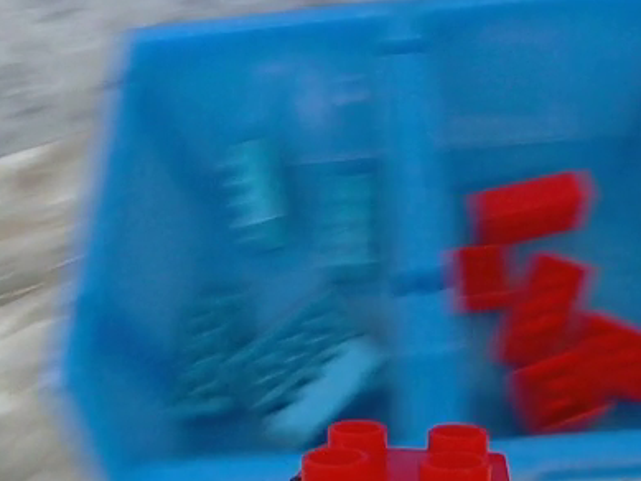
**Is the surface at column 623, row 443 less than 200 mm from the camera? Return a boolean.**
false

**Compute the depth of the surface at column 477, row 173 in camera coordinates. I need it in mm.**
Close to 412 mm.

**What's the distance from my viewpoint to the surface at column 295, row 394? I need it in mm.**
Approximately 327 mm.

